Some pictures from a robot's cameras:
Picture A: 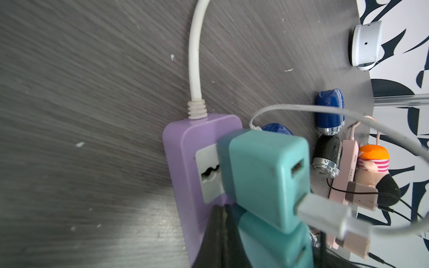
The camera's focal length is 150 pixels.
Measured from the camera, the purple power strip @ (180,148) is 78 mm away.
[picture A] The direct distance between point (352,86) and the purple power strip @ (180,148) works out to 520 mm.
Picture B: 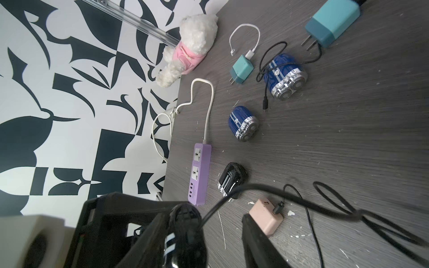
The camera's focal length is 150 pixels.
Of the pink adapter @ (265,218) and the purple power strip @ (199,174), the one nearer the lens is the pink adapter.
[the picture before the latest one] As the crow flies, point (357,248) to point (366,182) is 274 mm.
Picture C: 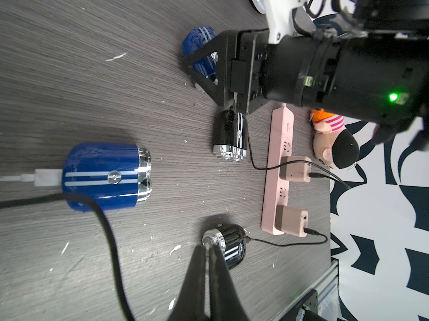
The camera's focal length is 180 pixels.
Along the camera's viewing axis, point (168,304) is 215 mm out.
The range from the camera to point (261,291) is 346 mm.
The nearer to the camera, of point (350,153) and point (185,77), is point (185,77).
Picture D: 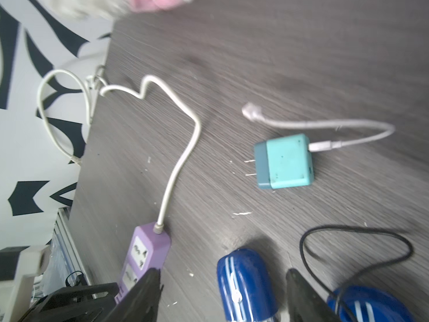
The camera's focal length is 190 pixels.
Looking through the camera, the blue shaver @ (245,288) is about 175 mm away.
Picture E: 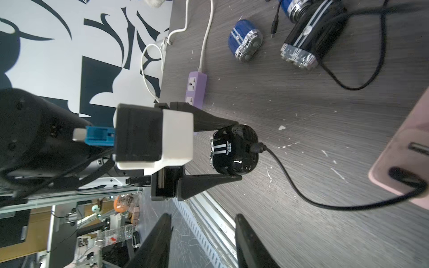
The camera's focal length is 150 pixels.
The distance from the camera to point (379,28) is 163 mm.
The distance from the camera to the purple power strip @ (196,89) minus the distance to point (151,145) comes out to 318 mm.
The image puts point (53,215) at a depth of 738 mm.
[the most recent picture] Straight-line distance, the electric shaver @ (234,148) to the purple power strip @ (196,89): 274 mm.
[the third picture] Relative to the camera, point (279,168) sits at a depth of 346 mm.
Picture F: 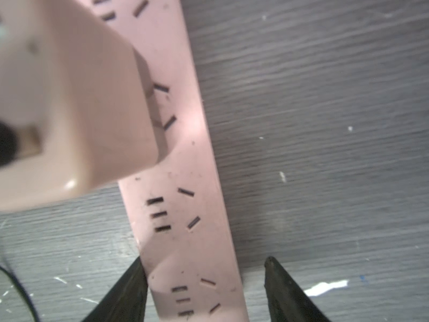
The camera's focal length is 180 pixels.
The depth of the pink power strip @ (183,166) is 78 mm.
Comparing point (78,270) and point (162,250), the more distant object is point (78,270).
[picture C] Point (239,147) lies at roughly 257 mm from the camera.
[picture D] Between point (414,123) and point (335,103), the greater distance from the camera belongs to point (335,103).
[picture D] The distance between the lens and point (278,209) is 193 mm.
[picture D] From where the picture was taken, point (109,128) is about 428 mm away.
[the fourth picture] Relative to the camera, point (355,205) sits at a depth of 151 mm.
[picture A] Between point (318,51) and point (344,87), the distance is 169 mm.
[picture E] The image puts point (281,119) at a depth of 245 mm.
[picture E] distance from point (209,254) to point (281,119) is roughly 339 mm
